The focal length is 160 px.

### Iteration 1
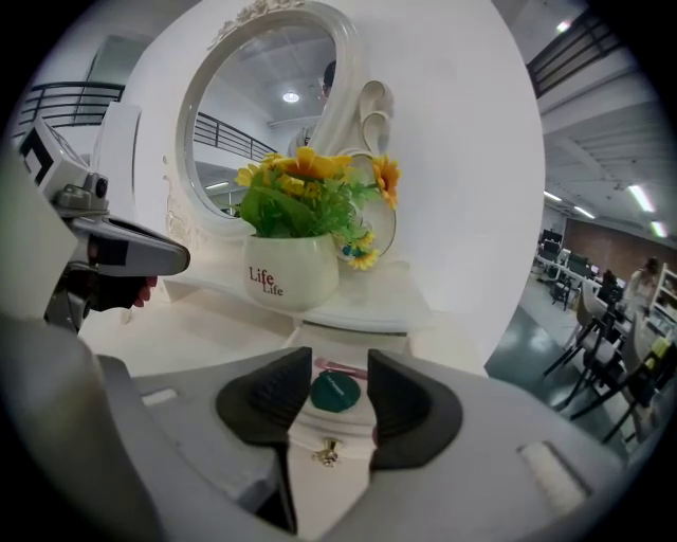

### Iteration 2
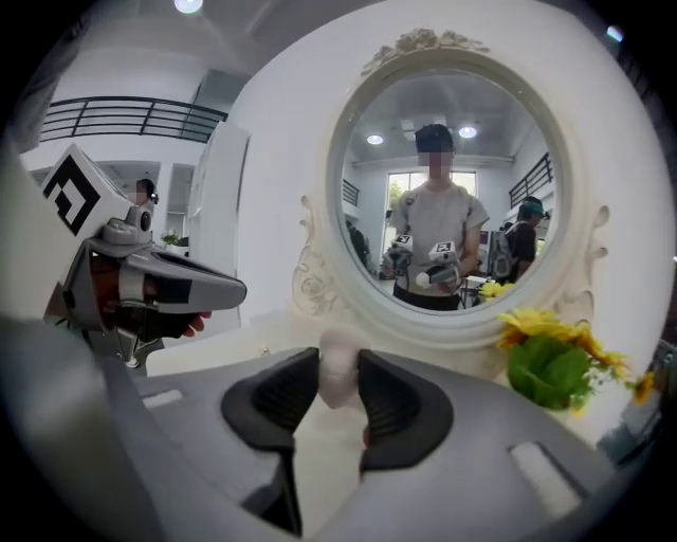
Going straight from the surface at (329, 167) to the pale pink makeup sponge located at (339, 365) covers 15 in.
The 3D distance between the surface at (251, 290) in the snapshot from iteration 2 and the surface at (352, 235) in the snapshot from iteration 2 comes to 32 in.
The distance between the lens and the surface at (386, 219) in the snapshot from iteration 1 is 9 in.
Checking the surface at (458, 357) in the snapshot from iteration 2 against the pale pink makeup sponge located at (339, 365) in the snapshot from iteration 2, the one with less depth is the pale pink makeup sponge located at (339, 365) in the snapshot from iteration 2.
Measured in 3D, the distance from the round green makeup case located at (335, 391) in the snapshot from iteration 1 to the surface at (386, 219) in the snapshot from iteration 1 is 9 in.
